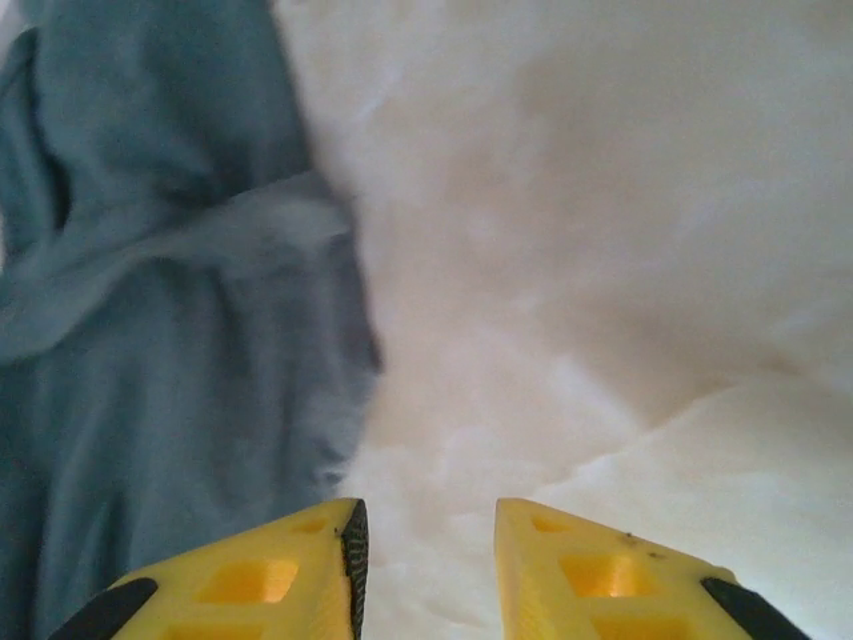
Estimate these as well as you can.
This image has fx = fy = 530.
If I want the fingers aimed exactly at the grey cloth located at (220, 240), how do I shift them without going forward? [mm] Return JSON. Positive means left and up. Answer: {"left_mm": 78, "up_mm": 16}
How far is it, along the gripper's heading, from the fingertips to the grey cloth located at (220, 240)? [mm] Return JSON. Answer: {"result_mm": 123}
